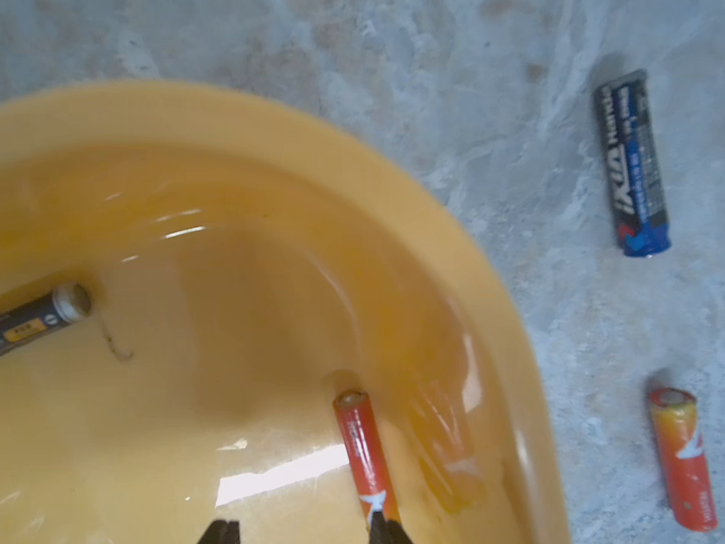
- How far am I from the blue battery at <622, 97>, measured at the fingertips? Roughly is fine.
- 5 inches
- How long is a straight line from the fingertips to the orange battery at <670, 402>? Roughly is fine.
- 4 inches
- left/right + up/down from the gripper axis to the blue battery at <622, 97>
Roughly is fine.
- Right by 3 inches and up by 3 inches
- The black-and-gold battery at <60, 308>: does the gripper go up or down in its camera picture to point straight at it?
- Up
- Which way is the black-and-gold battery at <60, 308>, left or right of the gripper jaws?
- Left
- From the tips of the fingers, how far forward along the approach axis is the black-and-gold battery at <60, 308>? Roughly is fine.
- 1 inch
